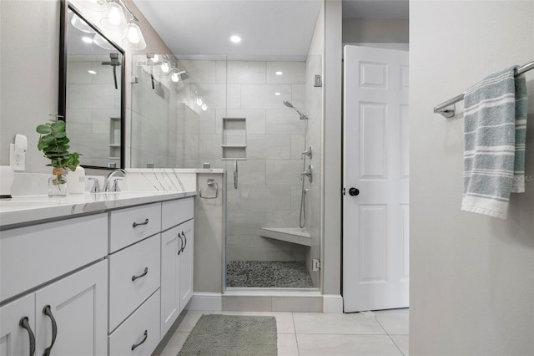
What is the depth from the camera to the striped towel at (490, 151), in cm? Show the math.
Opposite edges: (496, 72), (493, 216)
True size across the line of sight ≈ 36.5 cm
Size in pixels = sqrt((496 - 493)^2 + (216 - 72)^2) = 144 px
Focal length ≈ 280 px
Depth = focal length * true size / size in pixels = 280 * 36.5 / 144 = 71.0 cm
